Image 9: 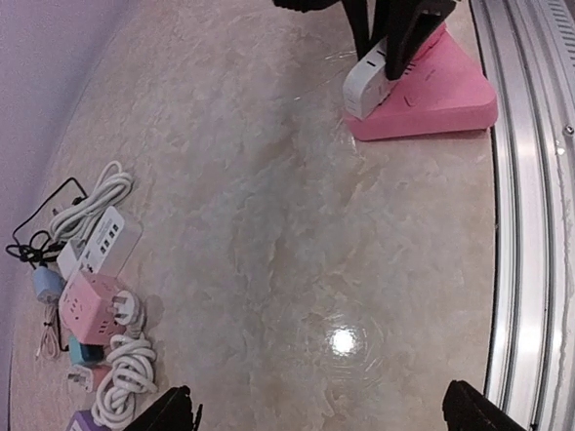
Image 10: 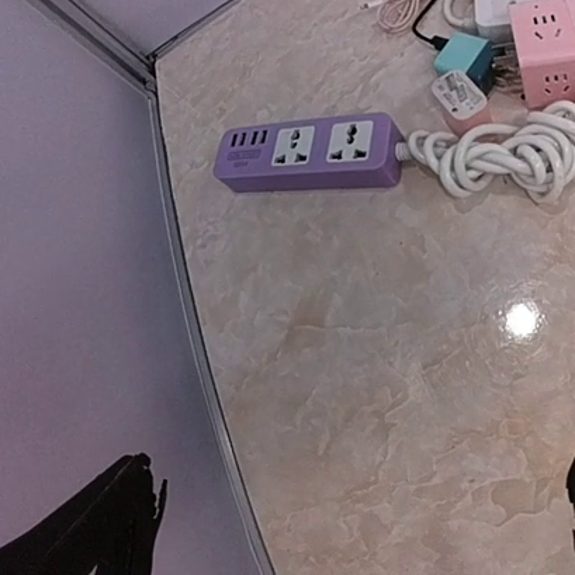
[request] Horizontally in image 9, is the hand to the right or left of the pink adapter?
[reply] right
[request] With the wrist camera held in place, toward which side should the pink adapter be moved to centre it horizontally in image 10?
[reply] left
